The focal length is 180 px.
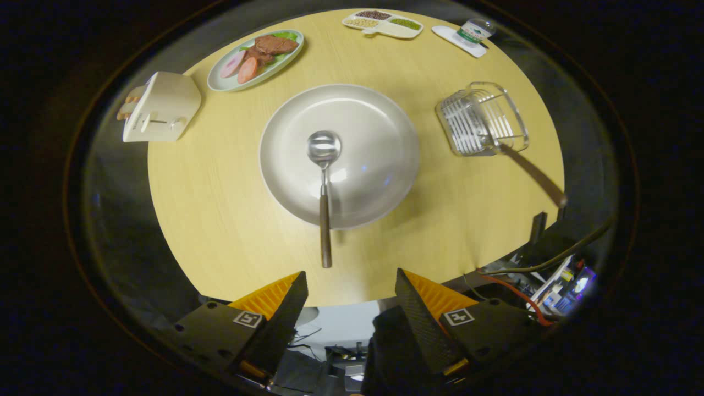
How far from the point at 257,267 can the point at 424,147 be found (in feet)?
1.221

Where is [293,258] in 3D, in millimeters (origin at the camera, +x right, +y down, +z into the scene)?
(-106, 103, 279)

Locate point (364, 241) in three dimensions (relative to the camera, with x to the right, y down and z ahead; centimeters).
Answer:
(1.2, 6.4, 26.9)

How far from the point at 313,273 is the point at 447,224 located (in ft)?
0.793

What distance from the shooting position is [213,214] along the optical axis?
257 mm

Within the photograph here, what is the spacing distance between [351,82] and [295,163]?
16.9cm

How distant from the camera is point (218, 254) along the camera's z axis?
27.9 centimetres

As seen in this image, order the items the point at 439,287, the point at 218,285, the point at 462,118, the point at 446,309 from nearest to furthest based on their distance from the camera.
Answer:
the point at 446,309 → the point at 439,287 → the point at 462,118 → the point at 218,285

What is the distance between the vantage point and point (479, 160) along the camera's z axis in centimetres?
24.0

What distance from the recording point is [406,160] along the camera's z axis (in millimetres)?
228

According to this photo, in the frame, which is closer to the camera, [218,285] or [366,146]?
[366,146]

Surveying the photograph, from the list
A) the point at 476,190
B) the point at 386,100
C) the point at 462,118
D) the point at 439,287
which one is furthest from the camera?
the point at 476,190

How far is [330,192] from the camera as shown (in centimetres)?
24.7

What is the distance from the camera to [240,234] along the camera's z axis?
0.878ft

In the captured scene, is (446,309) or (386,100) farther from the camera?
(386,100)

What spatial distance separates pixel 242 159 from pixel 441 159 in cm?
31.0

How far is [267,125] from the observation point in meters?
0.195

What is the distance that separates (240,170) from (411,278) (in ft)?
0.939

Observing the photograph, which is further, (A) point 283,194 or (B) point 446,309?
(A) point 283,194

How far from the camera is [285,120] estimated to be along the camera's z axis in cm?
21.0

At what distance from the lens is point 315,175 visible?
0.240 meters

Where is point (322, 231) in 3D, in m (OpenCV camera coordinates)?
(-0.042, 0.038, 0.219)

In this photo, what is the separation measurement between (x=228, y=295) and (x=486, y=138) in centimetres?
60.9
